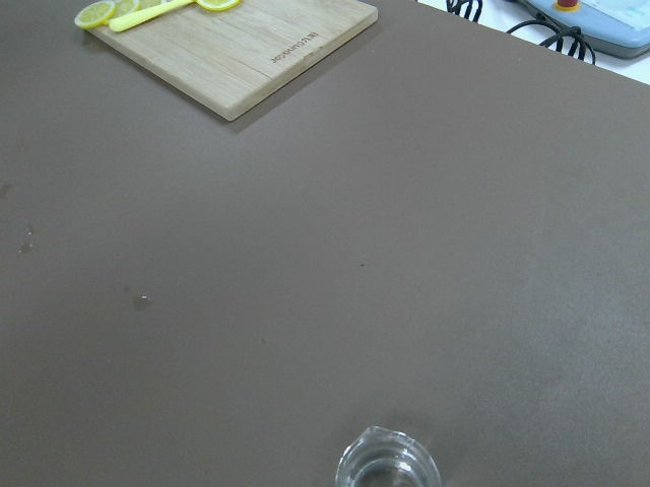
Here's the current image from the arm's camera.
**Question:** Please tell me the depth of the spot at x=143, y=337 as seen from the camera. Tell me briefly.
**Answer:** 13.9 inches, roughly.

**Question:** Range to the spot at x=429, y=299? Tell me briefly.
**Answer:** 13.7 inches from the camera.

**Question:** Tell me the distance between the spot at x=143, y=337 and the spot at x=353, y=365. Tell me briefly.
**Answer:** ~6.3 inches

